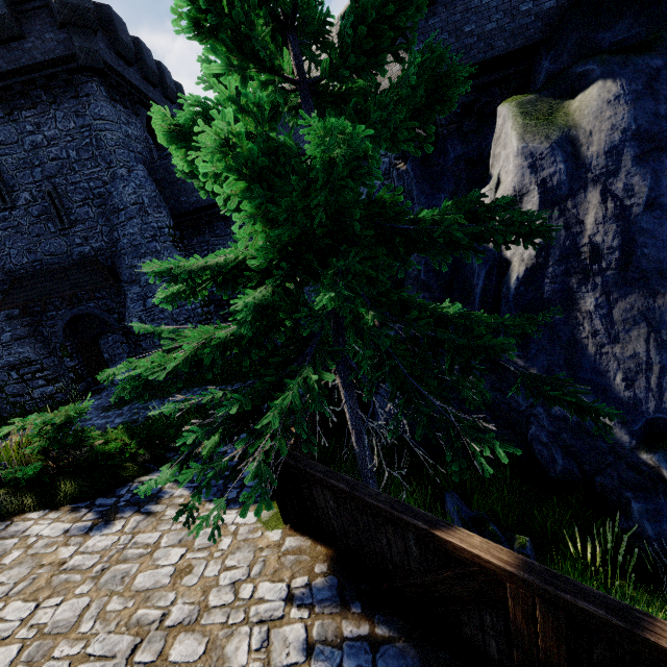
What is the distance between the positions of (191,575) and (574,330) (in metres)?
6.71

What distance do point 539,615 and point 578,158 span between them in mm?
6662

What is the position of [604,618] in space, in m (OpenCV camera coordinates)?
(1.64, 1.73, 2.02)

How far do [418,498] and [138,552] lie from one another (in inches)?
176

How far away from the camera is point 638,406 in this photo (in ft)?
16.8

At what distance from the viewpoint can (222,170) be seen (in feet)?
8.64

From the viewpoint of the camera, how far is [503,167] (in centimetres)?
648

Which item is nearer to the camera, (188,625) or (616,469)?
(188,625)

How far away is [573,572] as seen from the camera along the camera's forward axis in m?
4.63

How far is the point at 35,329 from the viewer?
679 inches

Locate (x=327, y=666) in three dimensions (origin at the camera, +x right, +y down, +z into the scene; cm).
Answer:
(-5, 306, 306)

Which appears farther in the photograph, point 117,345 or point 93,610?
point 117,345

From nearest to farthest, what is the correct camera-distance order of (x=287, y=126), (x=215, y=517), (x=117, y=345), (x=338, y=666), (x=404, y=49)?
1. (x=215, y=517)
2. (x=338, y=666)
3. (x=404, y=49)
4. (x=287, y=126)
5. (x=117, y=345)

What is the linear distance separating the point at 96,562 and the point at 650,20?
39.9ft

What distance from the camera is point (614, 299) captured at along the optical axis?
5398 mm

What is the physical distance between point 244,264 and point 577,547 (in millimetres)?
6524

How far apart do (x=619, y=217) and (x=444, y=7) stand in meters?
5.80

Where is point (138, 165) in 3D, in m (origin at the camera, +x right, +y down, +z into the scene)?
(-9.40, -8.10, 16.05)

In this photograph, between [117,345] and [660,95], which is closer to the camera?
[660,95]

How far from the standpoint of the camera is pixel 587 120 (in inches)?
227

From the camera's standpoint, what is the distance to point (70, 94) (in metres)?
14.4

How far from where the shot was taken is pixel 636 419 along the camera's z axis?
5.13 metres

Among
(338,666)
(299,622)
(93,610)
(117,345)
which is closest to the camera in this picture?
(338,666)
